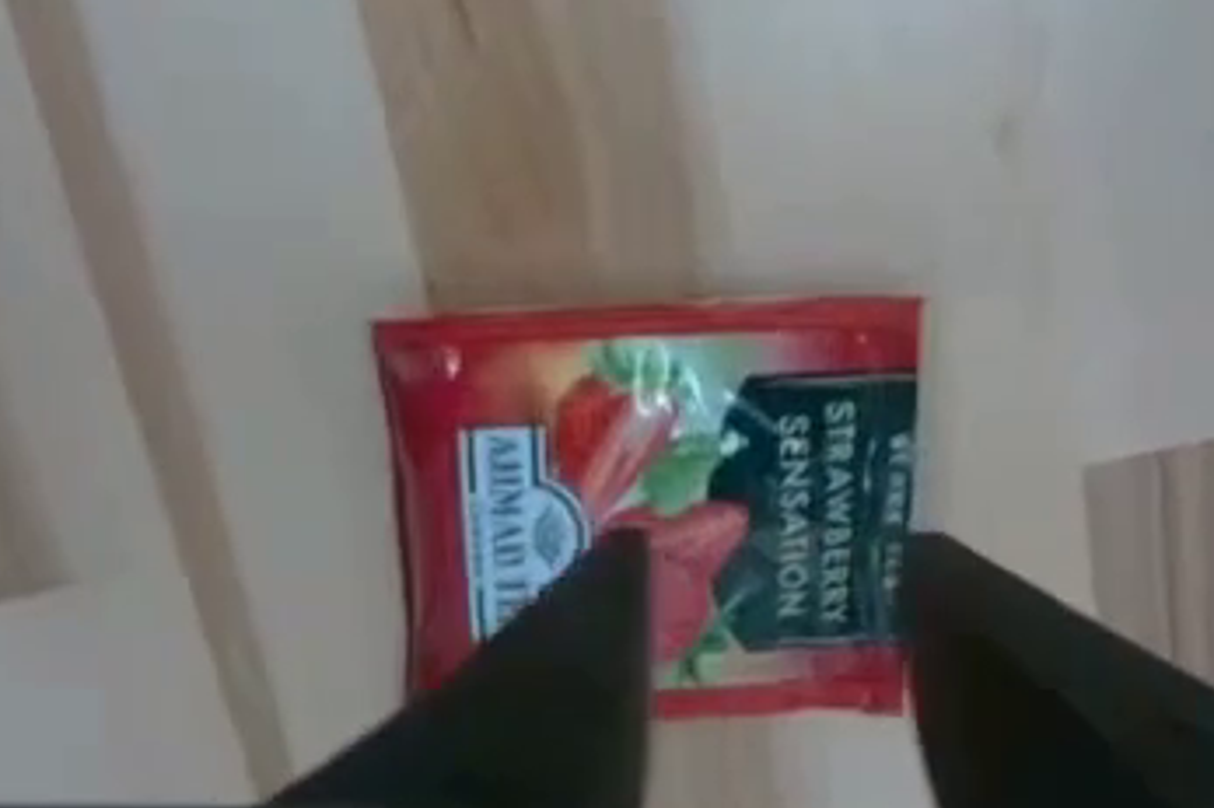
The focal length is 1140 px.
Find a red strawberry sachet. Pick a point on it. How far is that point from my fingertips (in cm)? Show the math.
Where the fingertips would meet: pixel (780, 569), depth ≈ 10.9 cm
Red strawberry sachet: pixel (701, 424), depth ≈ 16.0 cm
Ahead = object depth - fingertip depth = 16.0 - 10.9 = 5.1 cm
Right of the fingertips ≈ -0.6 cm
Down from the fingertips ≈ -1.2 cm
Distance = sqrt(ahead^2 + right^2 + down^2) = sqrt(5.1^2 + (-0.6)^2 + (-1.2)^2) = 5.3 cm
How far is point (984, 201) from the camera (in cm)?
16.0
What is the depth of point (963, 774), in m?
0.088
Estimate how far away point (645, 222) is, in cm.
15.6
